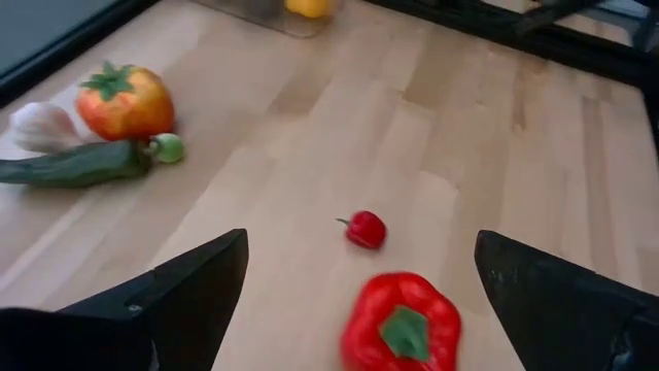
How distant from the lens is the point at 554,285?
2.84 inches

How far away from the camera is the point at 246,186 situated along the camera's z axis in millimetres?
328

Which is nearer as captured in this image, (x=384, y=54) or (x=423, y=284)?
(x=423, y=284)

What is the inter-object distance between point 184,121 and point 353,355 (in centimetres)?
29.9

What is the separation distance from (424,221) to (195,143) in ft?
0.818

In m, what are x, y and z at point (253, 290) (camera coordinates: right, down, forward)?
(-0.065, 0.083, 0.274)

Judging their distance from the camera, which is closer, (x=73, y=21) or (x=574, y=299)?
(x=574, y=299)

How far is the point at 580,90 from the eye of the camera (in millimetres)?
475

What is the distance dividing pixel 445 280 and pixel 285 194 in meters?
0.168

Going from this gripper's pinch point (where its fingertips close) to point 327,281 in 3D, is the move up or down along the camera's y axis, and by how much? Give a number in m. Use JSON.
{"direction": "down", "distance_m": 0.060}

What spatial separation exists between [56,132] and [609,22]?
831mm

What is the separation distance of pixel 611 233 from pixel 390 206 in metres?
0.234

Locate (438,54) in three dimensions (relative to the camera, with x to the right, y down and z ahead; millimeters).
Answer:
(155, -198, 487)

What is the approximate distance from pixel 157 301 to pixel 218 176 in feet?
0.923

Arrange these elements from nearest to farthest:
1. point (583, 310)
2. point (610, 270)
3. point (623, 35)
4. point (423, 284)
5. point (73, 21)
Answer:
point (583, 310) < point (423, 284) < point (610, 270) < point (73, 21) < point (623, 35)

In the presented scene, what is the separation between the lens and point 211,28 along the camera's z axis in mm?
464

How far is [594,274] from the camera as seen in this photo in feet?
0.241

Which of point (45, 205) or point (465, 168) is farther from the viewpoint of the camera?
point (465, 168)

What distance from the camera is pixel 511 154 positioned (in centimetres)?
39.0

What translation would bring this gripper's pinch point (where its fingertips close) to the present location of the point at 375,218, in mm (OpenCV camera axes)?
(28, 7, 187)

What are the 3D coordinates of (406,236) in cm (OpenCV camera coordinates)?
(7.0, 4.5, 31.6)

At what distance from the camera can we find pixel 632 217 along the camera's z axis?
357 mm

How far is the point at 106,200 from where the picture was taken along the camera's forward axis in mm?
303

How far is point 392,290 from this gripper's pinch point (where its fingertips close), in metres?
0.111

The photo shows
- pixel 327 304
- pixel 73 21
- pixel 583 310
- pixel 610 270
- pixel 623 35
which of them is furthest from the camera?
pixel 623 35

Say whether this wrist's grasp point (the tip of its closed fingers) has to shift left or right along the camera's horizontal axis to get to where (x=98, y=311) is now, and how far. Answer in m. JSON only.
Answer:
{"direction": "left", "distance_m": 0.051}

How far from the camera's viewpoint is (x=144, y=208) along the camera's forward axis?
0.303m
